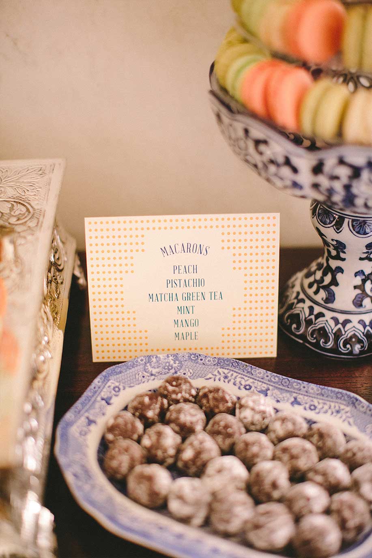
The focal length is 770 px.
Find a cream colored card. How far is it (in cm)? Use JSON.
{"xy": [182, 285], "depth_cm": 63.1}
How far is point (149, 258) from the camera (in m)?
0.626
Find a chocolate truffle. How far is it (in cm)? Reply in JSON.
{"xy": [350, 515], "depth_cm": 48.5}
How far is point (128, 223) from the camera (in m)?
0.619
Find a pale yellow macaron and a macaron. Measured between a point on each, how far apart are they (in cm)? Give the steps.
Pale yellow macaron: pixel (353, 36), depth ≈ 48.1 cm
Macaron: pixel (287, 96), depth ≈ 48.5 cm
Gap in the image plane ≈ 5.4 cm
Depth gap = 48.5 − 48.1 = 0.4 cm
Distance = √(gap in the image plane² + depth gap²) = √(5.4² + 0.4²) = 5.4 cm
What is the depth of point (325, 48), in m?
0.498
